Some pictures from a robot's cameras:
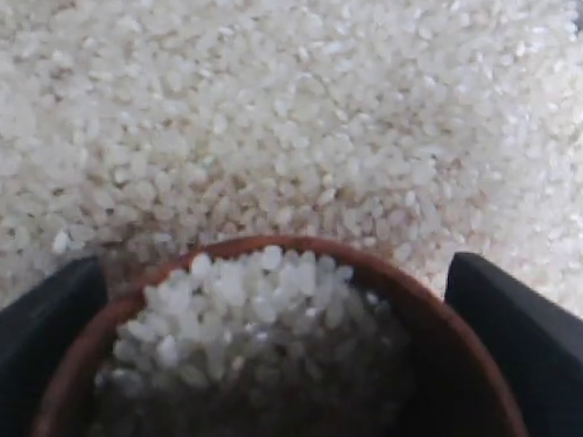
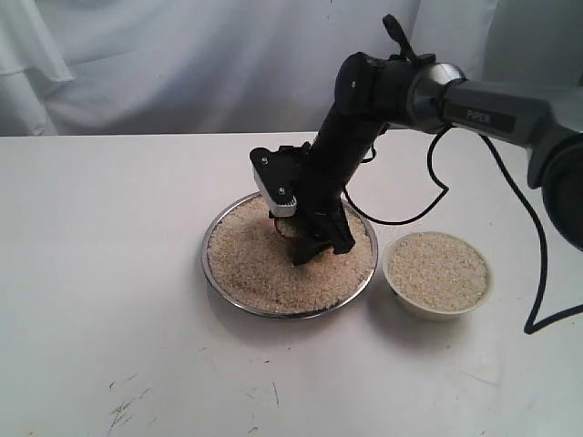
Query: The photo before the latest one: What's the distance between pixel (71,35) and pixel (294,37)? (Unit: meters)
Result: 0.051 m
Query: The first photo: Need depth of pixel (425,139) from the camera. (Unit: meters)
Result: 0.146 m
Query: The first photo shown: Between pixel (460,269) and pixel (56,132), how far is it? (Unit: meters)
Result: 0.092 m
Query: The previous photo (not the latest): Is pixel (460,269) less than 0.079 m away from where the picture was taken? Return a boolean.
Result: False
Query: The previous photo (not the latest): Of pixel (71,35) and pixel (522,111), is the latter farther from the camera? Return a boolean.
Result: True
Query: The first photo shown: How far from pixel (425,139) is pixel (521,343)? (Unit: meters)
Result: 0.062 m
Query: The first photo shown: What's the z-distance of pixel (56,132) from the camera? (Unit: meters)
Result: 0.125 m
